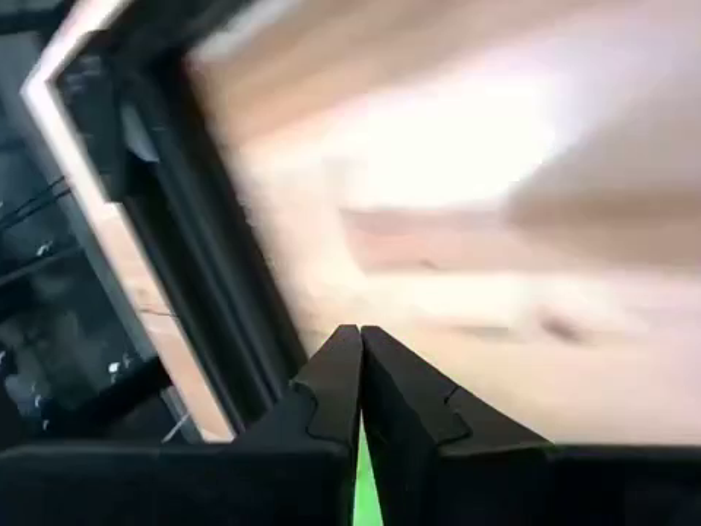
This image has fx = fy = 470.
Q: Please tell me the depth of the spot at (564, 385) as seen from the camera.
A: Approximately 13.5 centimetres.
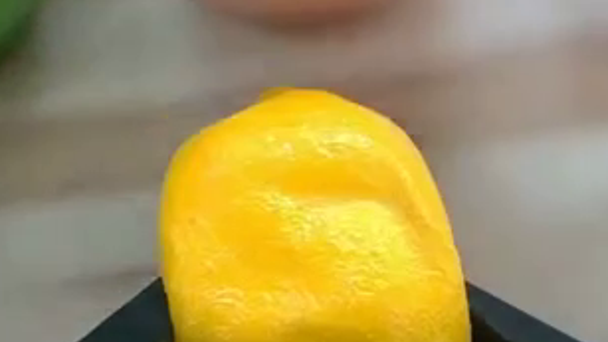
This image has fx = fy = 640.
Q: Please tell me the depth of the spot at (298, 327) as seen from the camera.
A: Approximately 7.8 centimetres.
